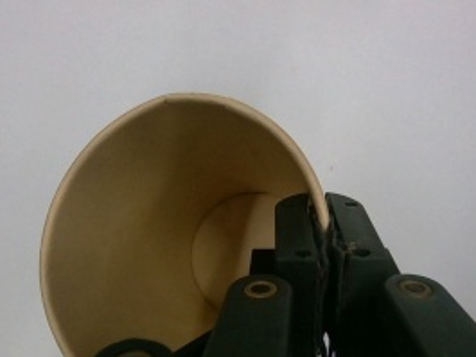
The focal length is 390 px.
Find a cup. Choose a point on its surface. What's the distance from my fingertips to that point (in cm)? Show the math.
Where the fingertips would meet: pixel (311, 241), depth ≈ 11.4 cm
Cup: pixel (158, 223), depth ≈ 15.7 cm
Forward = object depth − fingertip depth = 15.7 − 11.4 = 4.3 cm
Right of the fingertips ≈ -5.8 cm
Down from the fingertips ≈ -0.4 cm
Straight-line distance = √(forward² + right² + down²) = √(4.3² + (-5.8)² + (-0.4)²) = 7.2 cm
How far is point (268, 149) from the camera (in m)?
0.110
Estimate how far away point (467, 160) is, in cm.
20.7
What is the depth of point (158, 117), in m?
0.099
